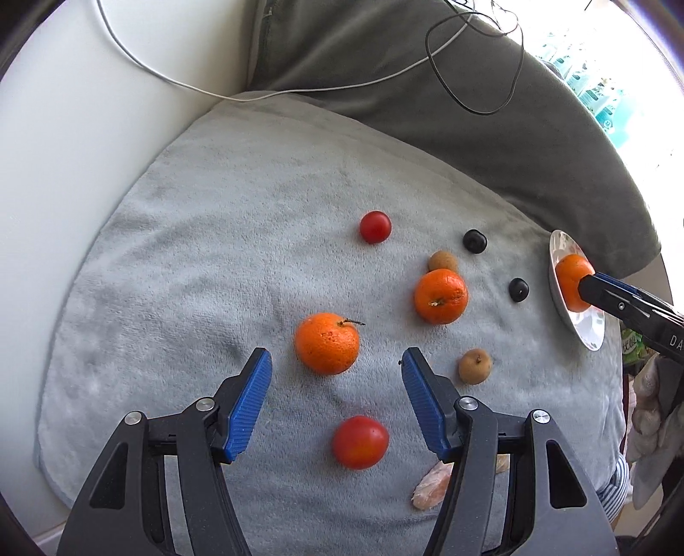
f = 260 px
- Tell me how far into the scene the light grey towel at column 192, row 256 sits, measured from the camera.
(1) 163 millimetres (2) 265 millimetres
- (1)
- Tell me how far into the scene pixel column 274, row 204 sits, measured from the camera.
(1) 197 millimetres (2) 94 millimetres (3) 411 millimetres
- (1)
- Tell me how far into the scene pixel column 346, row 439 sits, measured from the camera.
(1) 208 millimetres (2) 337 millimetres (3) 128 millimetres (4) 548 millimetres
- (3)
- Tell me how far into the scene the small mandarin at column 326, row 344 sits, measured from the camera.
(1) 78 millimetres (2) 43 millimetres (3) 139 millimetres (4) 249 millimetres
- (3)
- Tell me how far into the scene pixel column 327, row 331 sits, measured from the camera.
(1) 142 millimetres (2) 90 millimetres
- (1)
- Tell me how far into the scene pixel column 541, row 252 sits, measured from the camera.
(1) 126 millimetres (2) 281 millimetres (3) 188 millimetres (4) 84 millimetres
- (2)
